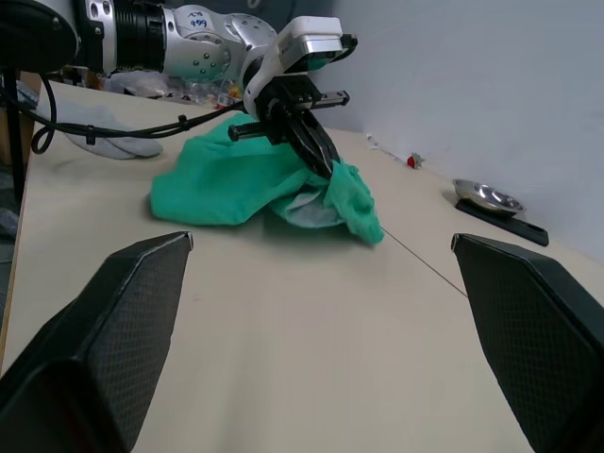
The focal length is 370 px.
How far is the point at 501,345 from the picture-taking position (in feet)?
0.258

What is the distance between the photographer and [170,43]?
333 millimetres

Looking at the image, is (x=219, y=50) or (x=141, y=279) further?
(x=219, y=50)

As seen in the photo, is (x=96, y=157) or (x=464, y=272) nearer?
(x=464, y=272)

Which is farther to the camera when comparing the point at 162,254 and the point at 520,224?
the point at 520,224

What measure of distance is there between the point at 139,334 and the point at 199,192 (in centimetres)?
31.6

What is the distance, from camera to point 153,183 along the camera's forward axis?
37.0 cm

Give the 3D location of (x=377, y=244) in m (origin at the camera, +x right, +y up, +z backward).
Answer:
(0.086, -0.024, -0.435)

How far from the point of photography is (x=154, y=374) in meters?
0.076

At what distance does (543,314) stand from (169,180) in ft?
1.206

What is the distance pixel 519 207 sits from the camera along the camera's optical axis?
71.7cm

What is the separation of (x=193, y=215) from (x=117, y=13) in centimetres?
18.3

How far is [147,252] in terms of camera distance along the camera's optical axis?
76mm

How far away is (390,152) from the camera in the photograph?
93.9cm

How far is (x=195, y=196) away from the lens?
0.364 metres

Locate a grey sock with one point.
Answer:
[108, 142]

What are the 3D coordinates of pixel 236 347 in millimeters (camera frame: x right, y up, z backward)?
(-44, -80, -239)
